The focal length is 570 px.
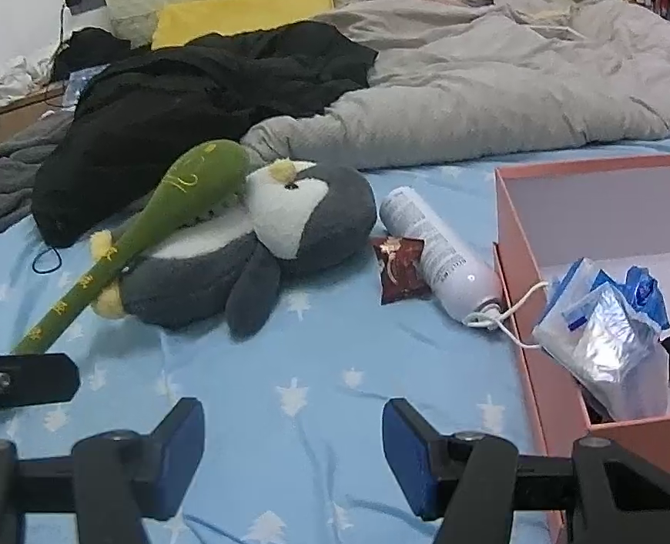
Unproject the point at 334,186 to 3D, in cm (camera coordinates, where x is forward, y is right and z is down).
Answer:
(59.9, 0.0, -9.0)

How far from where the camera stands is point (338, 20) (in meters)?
1.160

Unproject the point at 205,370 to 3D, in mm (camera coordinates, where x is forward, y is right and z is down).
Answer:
(520, -121, 92)

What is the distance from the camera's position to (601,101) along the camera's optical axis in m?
0.764

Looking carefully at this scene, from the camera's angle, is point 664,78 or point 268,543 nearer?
point 268,543

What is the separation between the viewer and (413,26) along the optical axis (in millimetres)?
1157

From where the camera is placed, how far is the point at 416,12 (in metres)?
1.162

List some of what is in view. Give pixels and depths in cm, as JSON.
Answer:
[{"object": "blue bedsheet", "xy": [323, 415], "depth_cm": 45.4}]

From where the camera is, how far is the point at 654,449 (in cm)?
25.4

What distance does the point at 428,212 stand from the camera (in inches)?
23.82

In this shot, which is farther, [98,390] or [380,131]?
[380,131]

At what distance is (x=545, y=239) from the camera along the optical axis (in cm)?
56.0

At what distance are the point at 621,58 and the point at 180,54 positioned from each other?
2.747 feet

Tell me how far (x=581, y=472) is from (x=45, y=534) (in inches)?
16.74

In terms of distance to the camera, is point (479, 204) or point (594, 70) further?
point (594, 70)

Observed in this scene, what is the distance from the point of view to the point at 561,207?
0.541 meters

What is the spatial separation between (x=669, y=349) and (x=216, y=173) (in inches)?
17.38

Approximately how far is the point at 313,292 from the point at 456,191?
257 mm
